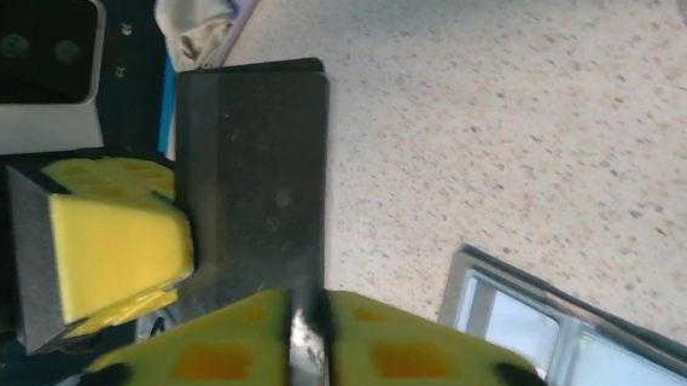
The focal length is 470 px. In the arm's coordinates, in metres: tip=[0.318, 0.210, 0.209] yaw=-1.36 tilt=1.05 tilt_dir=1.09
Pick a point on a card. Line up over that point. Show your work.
Card: at (258, 170)
Where the gripper would land: (667, 244)
Gap right in the picture ≈ -0.015 m
Gap up in the picture ≈ 0.029 m
Picture right, in the arm's axes = (cos(yaw), sin(yaw)) = (cos(-1.36), sin(-1.36)) = (0.209, -0.978)
Picture up, in the arm's axes = (-sin(yaw), cos(yaw)) = (0.978, 0.209)
Move = gap right × picture right + gap up × picture up = -0.015 × (0.209, -0.978) + 0.029 × (0.978, 0.209) = (0.025, 0.021) m
New position = tip + move = (0.318, 0.210) + (0.025, 0.021) = (0.343, 0.231) m
Length of the move = √(0.025² + 0.021²) = 0.033 m
Lined up already (within 0.02 m)? 0.033 ≥ 0.02, so no
